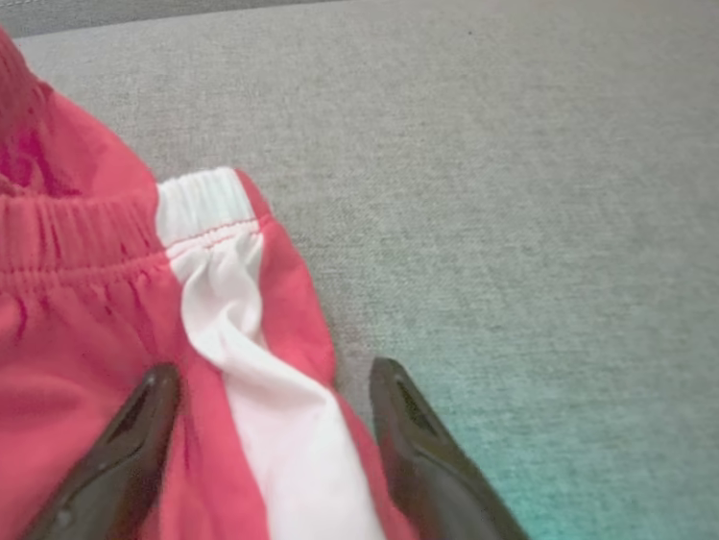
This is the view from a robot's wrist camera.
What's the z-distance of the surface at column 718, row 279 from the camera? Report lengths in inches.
I'd say 5.6 inches.
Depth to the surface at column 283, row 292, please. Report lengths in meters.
0.121 meters.
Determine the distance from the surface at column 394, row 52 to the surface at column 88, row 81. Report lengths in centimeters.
Around 11.8 centimeters.
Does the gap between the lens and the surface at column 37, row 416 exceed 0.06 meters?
yes
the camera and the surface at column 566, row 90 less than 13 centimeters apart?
no
